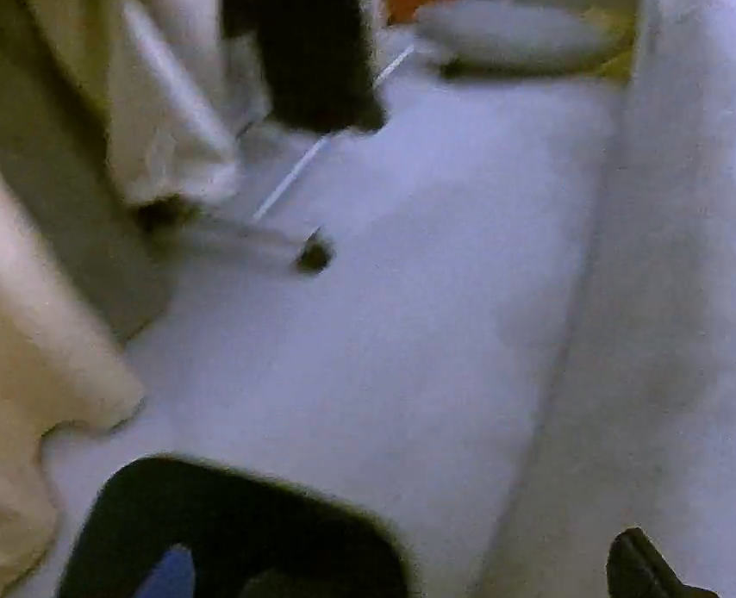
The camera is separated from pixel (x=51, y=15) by 14.4 in.
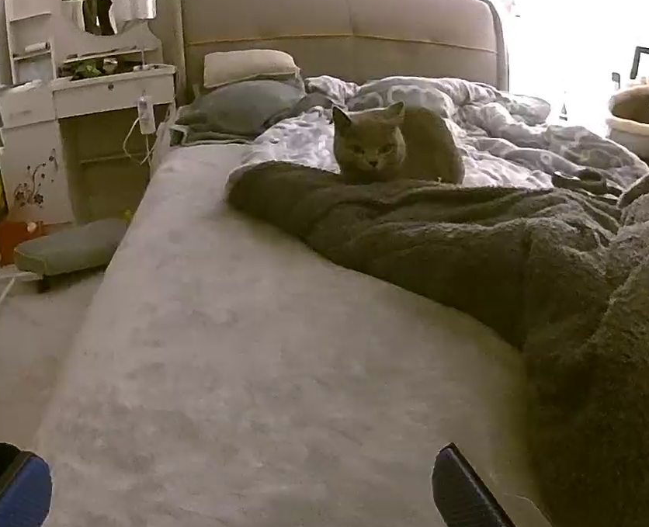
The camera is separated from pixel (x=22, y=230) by 63.2 in.
